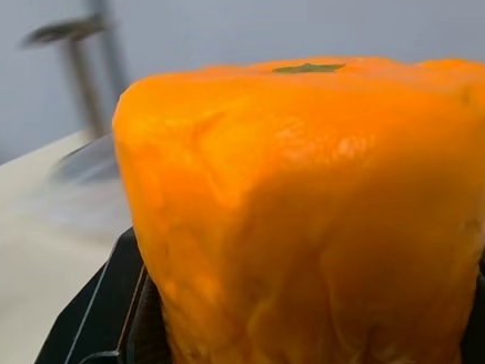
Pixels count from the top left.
Question: Judge whether the fruit at x=321, y=246 lies more than 3.4 cm away from the camera.
Answer: Yes.

Question: How much is the distance from the fruit at x=321, y=246 to pixel x=178, y=312?
Answer: 2.4 cm.

Question: What's the camera depth reading for pixel x=80, y=303?
Answer: 6.3 cm.

Question: What distance is pixel x=378, y=323 from the camera at?
Answer: 5.8 cm.

Question: Depth to pixel x=156, y=135, please.
Answer: 5.6 cm.

